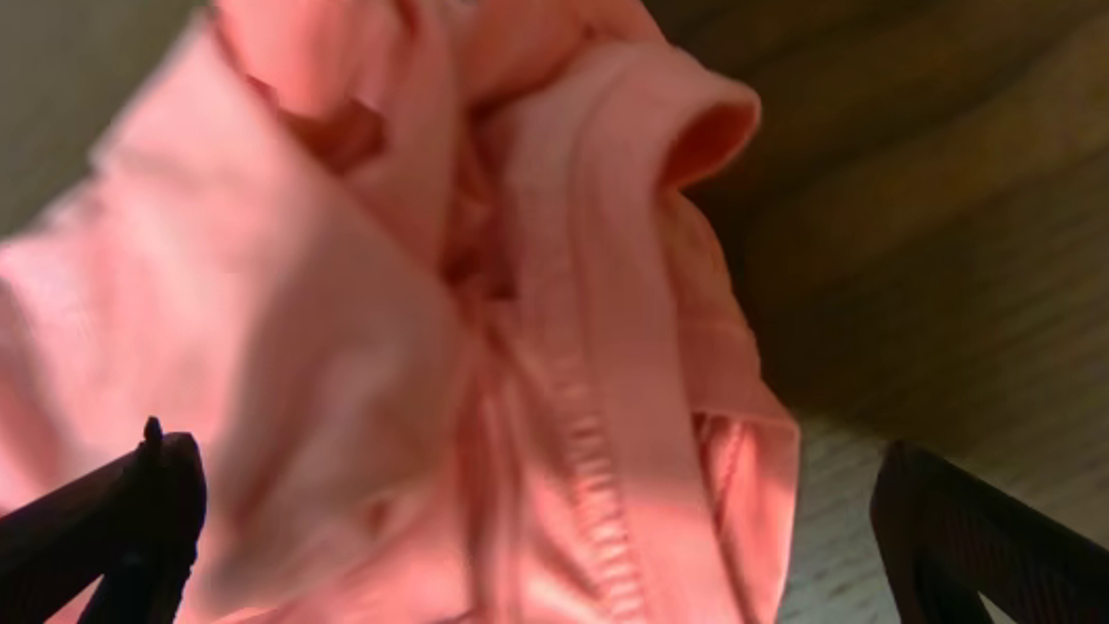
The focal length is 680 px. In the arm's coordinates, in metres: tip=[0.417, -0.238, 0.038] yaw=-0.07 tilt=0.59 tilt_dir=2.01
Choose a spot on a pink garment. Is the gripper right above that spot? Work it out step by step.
Pink garment: at (374, 266)
Going straight down, the gripper lands at: (562, 471)
Offset right in the picture ≈ -0.029 m
Offset up in the picture ≈ 0.032 m
Picture right, in the arm's axes = (cos(yaw), sin(yaw)) = (cos(-0.07), sin(-0.07)) = (0.998, -0.070)
Picture up, in the arm's axes = (-sin(yaw), cos(yaw)) = (0.070, 0.998)
Move = offset right × picture right + offset up × picture up = -0.029 × (0.998, -0.070) + 0.032 × (0.070, 0.998) = (-0.027, 0.034) m
New position = tip + move = (0.417, -0.238) + (-0.027, 0.034) = (0.390, -0.204) m
Distance to move = √((-0.027)² + 0.034²) = 0.043 m
Lined up (within 0.02 m)? 0.043 ≥ 0.02, so no
